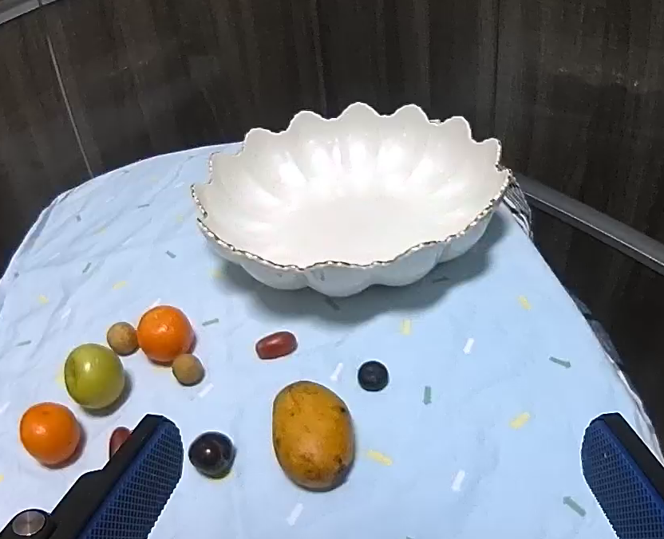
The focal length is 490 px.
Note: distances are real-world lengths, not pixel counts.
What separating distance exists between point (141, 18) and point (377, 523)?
0.698m

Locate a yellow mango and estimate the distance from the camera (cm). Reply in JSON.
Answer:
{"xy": [313, 434], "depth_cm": 26.8}

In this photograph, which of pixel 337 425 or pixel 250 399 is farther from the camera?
pixel 250 399

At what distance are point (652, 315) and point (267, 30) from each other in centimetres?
72.0

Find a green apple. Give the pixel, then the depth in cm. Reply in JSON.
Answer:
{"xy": [93, 376], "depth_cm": 31.7}

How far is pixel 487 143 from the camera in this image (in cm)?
44.4

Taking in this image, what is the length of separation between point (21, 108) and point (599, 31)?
73.2cm

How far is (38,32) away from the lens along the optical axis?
530 mm

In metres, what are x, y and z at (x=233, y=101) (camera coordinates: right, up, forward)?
(-0.169, 0.279, 0.780)

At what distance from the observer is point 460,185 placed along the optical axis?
46.4cm

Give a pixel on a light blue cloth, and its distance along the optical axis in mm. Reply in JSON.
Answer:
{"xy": [439, 524], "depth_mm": 241}

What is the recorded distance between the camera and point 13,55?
1.719 ft

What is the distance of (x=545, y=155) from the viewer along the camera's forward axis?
1.808 ft

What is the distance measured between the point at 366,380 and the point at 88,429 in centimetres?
21.1

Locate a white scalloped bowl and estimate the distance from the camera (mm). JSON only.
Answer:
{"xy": [351, 213], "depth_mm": 491}

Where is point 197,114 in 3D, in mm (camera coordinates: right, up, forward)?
(-222, 250, 752)

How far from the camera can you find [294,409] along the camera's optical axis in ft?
0.932

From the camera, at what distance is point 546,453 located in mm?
263

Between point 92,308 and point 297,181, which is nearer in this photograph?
point 92,308

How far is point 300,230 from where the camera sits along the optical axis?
47.1 cm
